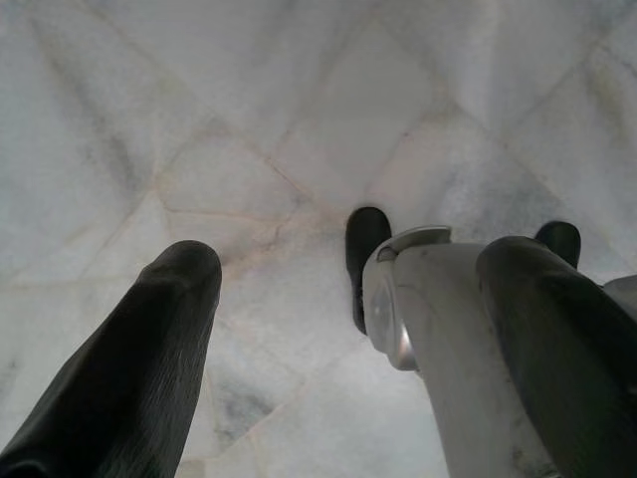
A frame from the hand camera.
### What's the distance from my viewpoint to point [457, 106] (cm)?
58.0

